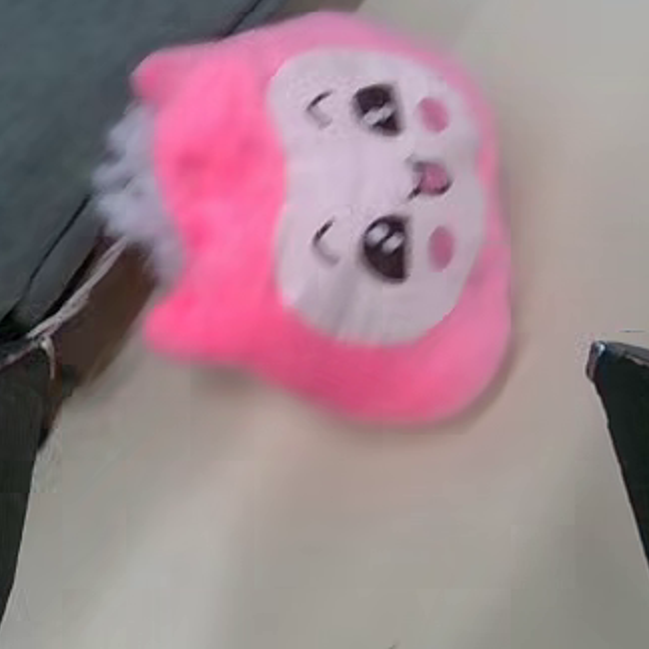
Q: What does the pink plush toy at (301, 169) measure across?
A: 9.2 cm.
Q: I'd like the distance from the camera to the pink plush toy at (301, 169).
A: 15.2 cm.
